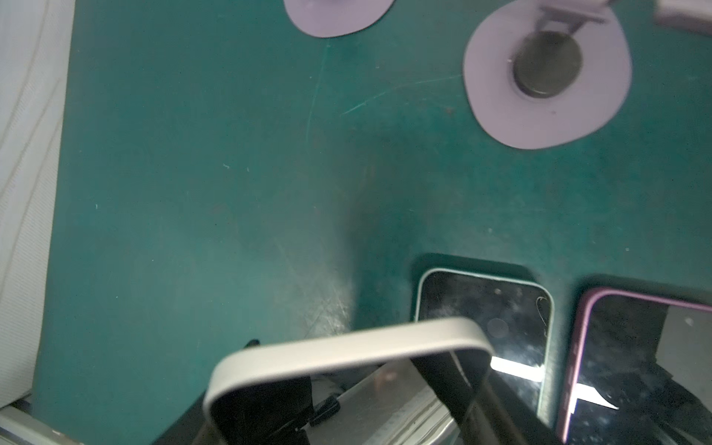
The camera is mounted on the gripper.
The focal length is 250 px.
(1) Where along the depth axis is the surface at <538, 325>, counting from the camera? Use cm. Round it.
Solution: ~14cm
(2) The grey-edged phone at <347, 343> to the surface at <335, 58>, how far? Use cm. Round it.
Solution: ~17cm
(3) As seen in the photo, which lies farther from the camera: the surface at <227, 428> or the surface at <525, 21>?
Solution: the surface at <525, 21>
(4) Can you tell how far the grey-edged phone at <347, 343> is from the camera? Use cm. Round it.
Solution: ~6cm
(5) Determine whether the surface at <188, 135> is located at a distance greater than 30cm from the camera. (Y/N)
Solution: N
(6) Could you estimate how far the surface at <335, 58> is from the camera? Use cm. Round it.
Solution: ~17cm
